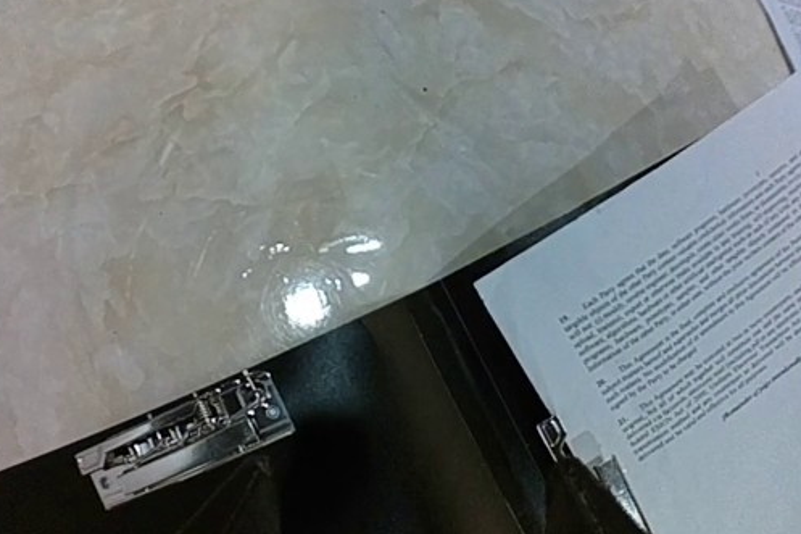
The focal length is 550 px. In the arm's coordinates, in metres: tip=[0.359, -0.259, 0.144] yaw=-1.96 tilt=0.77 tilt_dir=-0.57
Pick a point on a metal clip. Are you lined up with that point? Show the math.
Metal clip: at (239, 417)
Where the gripper would land if lowered vertically: (358, 426)
Gap right in the image ≈ -0.051 m
Gap up in the image ≈ 0.002 m
Image right, in the arm's axes = (cos(yaw), sin(yaw)) = (cos(-1.96), sin(-1.96)) = (-0.379, -0.925)
Image up, in the arm's axes = (-sin(yaw), cos(yaw)) = (0.925, -0.379)
Move = gap right × image right + gap up × image up = -0.051 × (-0.379, -0.925) + 0.002 × (0.925, -0.379) = (0.021, 0.046) m
Goal = tip + move = (0.359, -0.259) + (0.021, 0.046) = (0.380, -0.213) m
Length of the move = √(0.021² + 0.046²) = 0.051 m
Lined up (within 0.02 m)? 0.051 ≥ 0.02, so no
